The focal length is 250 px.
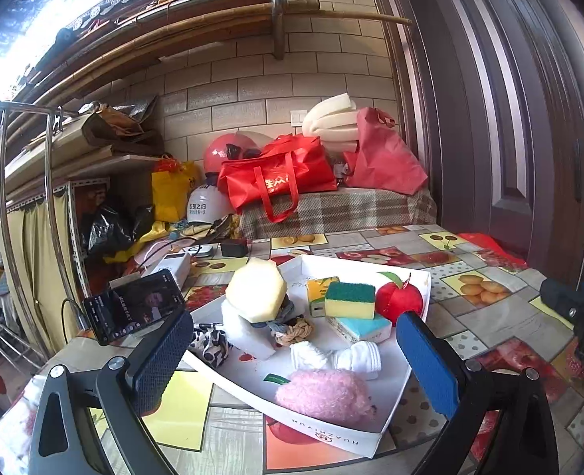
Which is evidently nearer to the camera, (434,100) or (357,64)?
(434,100)

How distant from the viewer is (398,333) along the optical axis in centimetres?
10.4

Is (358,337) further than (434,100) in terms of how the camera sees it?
No

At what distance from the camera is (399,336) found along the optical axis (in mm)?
102

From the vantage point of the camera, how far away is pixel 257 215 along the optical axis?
2.842 ft

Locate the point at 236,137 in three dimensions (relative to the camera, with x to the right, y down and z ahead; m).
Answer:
(-0.228, -0.416, 0.944)

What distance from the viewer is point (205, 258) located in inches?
24.86

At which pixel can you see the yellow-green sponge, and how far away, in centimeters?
(350,300), 26.3 centimeters

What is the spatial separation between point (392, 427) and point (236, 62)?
142.6 cm

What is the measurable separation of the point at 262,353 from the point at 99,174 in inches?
43.45

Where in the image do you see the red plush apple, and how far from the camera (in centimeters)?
(399, 300), 27.4 centimeters

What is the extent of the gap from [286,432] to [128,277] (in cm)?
31.1

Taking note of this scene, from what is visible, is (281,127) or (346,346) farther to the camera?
(281,127)

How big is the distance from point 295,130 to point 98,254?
3.530 feet

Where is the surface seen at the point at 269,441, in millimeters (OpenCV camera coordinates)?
(-19, 165, 148)

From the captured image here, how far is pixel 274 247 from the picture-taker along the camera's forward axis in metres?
0.68

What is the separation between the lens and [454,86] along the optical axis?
70.7 centimetres

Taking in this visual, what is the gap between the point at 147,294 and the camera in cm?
32.3

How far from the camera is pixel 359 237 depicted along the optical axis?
0.69 m

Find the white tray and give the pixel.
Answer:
(420, 288)

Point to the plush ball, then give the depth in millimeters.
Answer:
(324,396), 138 millimeters
